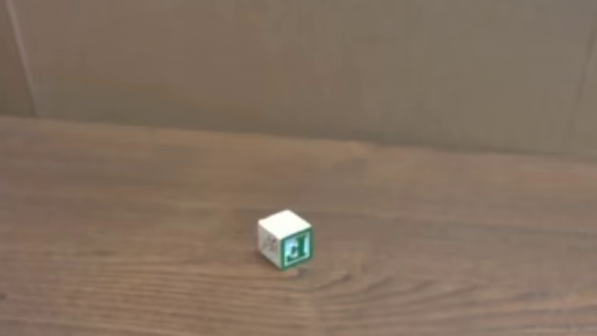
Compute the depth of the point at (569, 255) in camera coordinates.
403 mm.
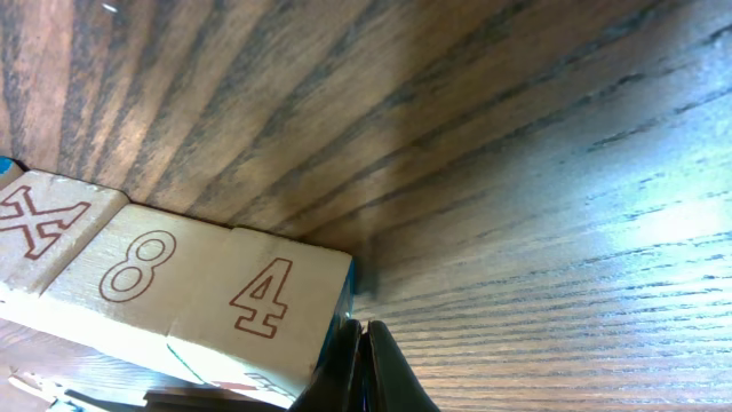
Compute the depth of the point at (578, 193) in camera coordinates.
58 mm.
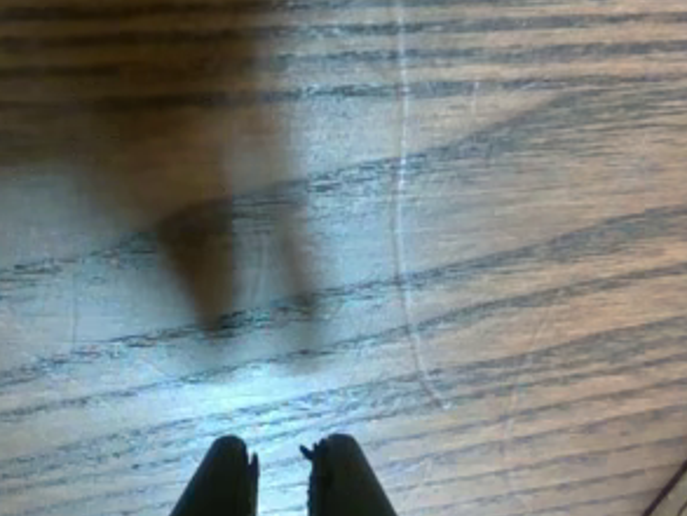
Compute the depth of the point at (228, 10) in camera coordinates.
70 mm.
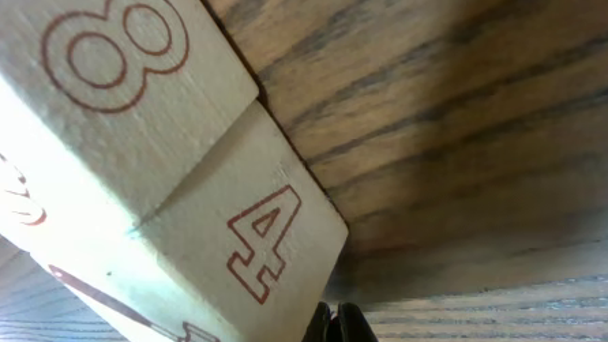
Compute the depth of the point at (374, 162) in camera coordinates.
69 mm.
